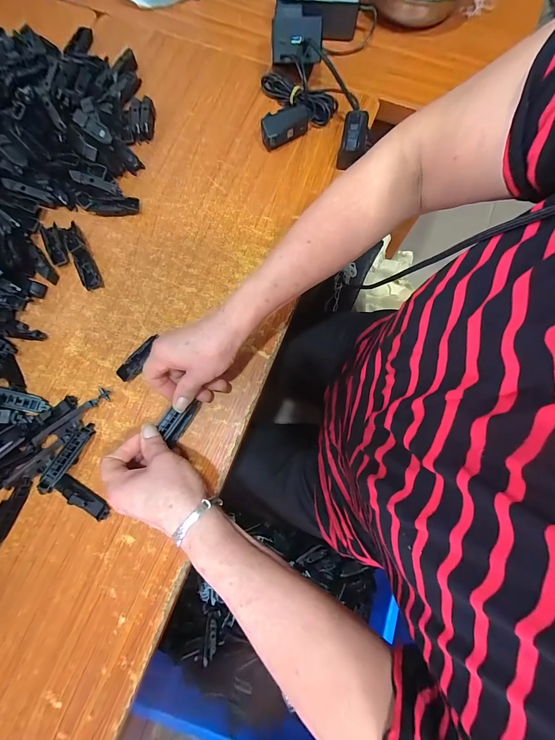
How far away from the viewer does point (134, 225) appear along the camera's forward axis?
423mm

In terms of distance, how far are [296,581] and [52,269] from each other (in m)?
0.465

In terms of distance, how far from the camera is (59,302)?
39.9 cm

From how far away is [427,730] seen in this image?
185 millimetres

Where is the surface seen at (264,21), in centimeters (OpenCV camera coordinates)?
(-2.1, -59.0, 50.8)

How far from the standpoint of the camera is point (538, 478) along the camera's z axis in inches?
5.84

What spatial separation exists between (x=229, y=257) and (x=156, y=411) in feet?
0.743

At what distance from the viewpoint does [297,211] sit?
1.405ft

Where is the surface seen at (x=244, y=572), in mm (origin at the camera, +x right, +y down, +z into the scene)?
(-27, 163, 241)

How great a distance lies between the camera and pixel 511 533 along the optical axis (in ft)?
0.498

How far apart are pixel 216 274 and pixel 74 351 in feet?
0.684

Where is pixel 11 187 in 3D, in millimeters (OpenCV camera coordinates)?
(-353, -241, 398)

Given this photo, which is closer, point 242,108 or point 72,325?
point 72,325

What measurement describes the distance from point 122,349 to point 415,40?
0.678 m

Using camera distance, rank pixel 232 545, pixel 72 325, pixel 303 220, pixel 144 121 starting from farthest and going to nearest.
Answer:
1. pixel 144 121
2. pixel 72 325
3. pixel 303 220
4. pixel 232 545

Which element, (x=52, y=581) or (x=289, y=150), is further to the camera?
(x=289, y=150)

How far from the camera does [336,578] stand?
1.985 ft

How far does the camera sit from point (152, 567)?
330 millimetres

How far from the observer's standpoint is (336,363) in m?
0.499

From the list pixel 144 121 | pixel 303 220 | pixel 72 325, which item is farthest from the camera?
pixel 144 121

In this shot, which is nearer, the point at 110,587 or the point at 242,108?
the point at 110,587

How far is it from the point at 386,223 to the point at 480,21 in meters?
0.558

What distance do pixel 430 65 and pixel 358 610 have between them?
95.9cm
